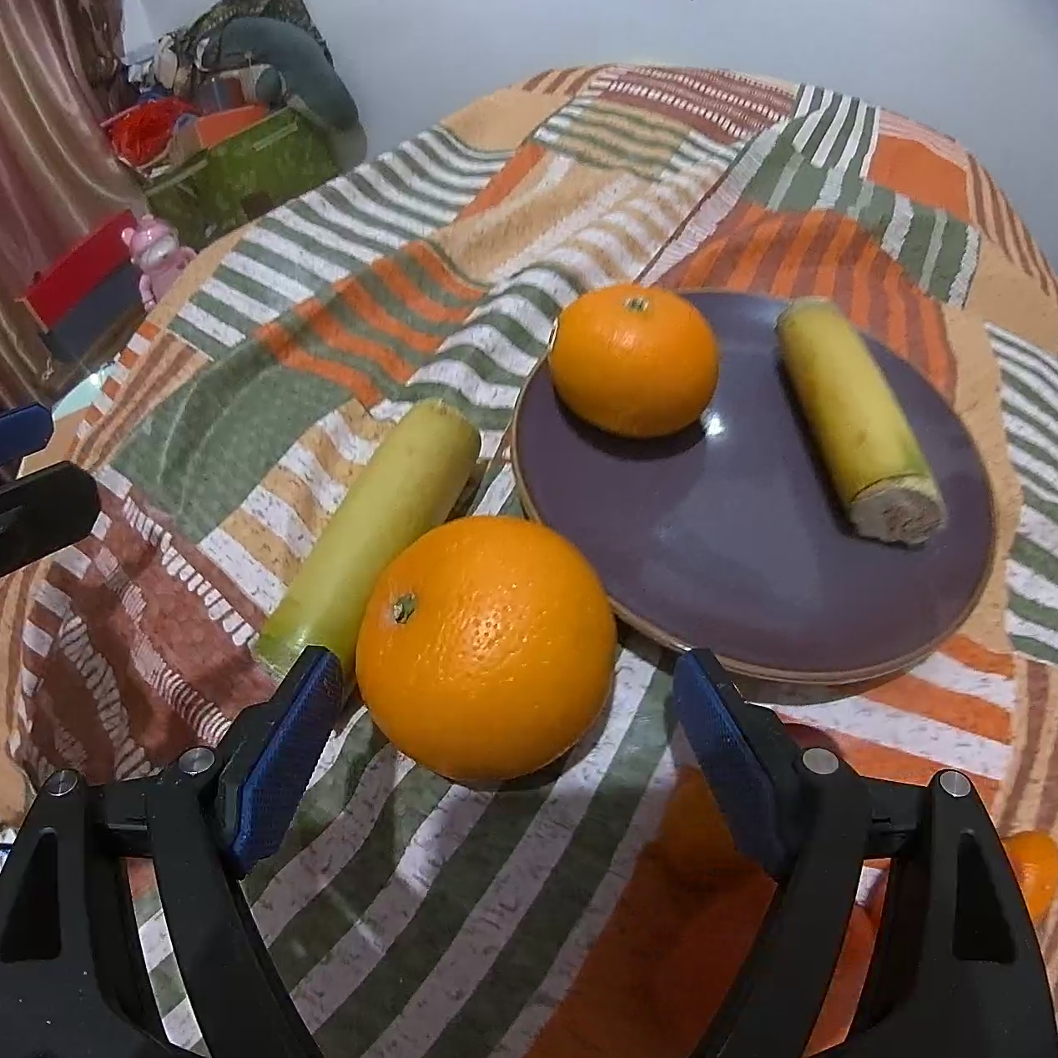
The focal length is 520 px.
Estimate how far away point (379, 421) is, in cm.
22.0
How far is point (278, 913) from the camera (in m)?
0.10
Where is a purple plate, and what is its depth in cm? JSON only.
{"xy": [717, 536], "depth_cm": 16.2}
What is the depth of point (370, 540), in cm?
15.1
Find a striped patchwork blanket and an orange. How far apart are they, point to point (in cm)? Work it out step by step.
Striped patchwork blanket: pixel (434, 916), depth: about 9.9 cm
Orange: pixel (489, 630), depth: about 10.2 cm
Gap across the image: about 7.5 cm
Depth gap = 10.2 - 9.9 = 0.3 cm
Distance = sqrt(gap across the image^2 + depth gap^2) = sqrt(7.5^2 + 0.3^2) = 7.5 cm
